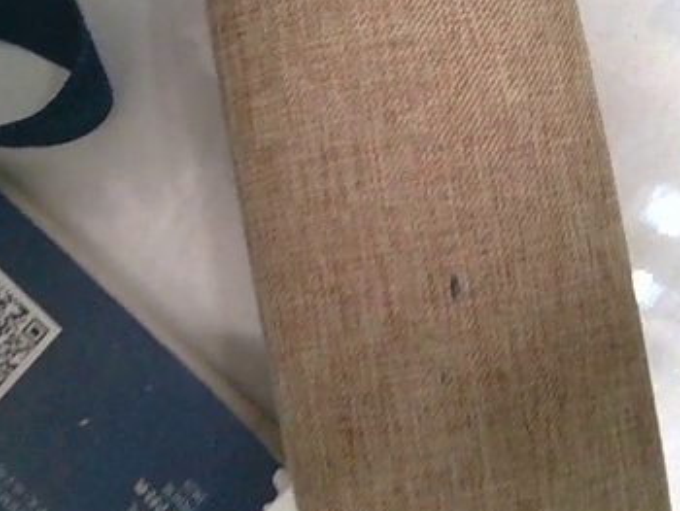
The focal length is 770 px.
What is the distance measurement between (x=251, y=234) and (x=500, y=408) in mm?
47

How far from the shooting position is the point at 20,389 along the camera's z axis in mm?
141

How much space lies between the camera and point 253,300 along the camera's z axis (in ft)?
0.49

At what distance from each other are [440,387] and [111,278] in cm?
6.9

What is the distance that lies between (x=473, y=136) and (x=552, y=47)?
0.02m

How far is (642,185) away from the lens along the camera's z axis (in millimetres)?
148

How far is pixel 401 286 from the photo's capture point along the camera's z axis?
0.12 m

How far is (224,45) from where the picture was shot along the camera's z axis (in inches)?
4.80

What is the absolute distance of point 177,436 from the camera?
13.9 centimetres

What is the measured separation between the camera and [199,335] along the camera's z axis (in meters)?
0.15

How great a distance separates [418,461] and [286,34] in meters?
0.07

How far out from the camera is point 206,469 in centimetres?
13.9

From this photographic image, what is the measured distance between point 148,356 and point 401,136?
0.206 ft

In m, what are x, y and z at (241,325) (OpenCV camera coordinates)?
(-0.019, 0.013, 0.149)

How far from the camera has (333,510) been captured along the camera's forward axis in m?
0.12

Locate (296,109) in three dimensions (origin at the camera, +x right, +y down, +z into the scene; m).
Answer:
(-0.007, -0.023, 0.118)

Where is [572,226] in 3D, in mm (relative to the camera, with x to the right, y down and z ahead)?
(35, -5, 117)

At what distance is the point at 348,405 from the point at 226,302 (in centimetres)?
4.0
